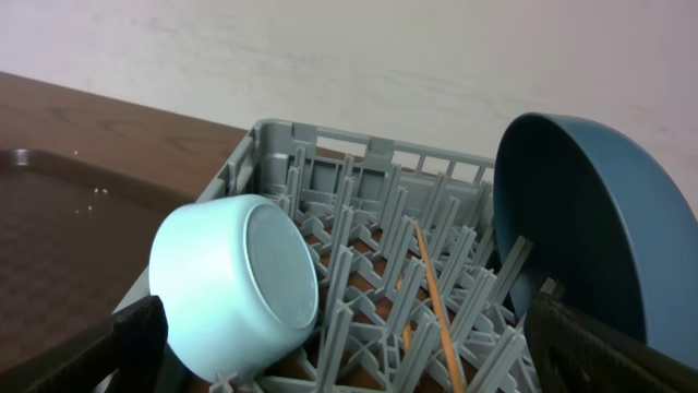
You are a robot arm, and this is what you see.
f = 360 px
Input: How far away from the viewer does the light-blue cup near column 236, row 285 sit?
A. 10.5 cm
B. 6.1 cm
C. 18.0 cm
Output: C.
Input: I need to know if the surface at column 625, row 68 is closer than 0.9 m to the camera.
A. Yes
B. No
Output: A.
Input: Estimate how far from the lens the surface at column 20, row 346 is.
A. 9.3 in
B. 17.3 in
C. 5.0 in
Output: A.
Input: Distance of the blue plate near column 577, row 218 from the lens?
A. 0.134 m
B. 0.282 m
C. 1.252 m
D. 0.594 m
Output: B.
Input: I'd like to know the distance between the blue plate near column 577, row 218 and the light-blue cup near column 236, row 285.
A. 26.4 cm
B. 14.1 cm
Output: A.
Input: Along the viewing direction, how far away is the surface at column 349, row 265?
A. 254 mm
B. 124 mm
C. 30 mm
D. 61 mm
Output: A.
